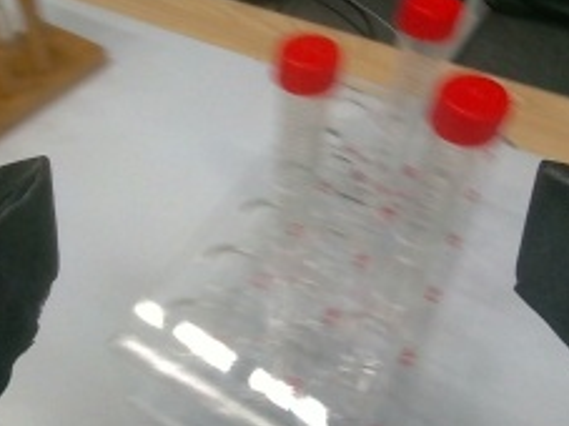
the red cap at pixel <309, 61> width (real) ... 0.7 inches
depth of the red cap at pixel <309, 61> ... 6.3 inches
